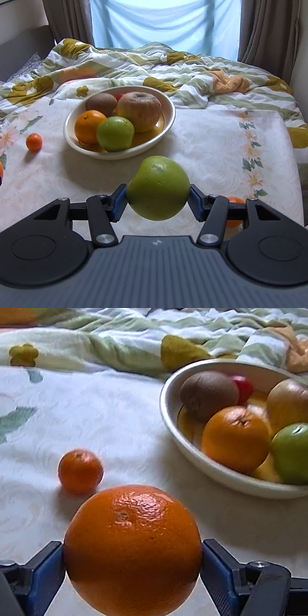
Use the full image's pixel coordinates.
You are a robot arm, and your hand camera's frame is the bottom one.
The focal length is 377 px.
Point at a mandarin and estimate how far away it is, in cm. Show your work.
Location: (81, 469)
Endpoints: (69, 494), (90, 451)
Apparent span = sqrt((90 - 69)**2 + (494 - 451)**2) = 48 px
Real span ~ 3.8 cm
Depth = focal length * real span / apparent span = 377 * 3.8 / 48 = 29.8 cm
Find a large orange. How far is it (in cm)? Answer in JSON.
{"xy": [131, 551], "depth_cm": 12.2}
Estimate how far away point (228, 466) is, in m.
0.30
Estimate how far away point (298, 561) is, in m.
0.26
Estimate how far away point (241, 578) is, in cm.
10.3
